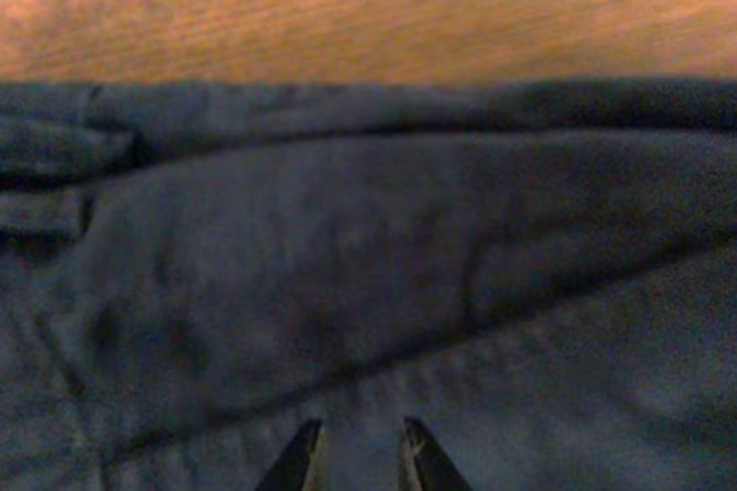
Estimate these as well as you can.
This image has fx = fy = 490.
For the cloth @ (524, 263), what's the left/right correction for the gripper?
=> 4.4cm to the right.
How much does the wrist need to advance for the fingertips to be even with the cloth @ (524, 263)?
=> Approx. 5.1cm.
Looking at the wrist camera feed, what's the up/down separation between the cloth @ (524, 263) and the gripper's pointing line?
=> 1.5cm up.
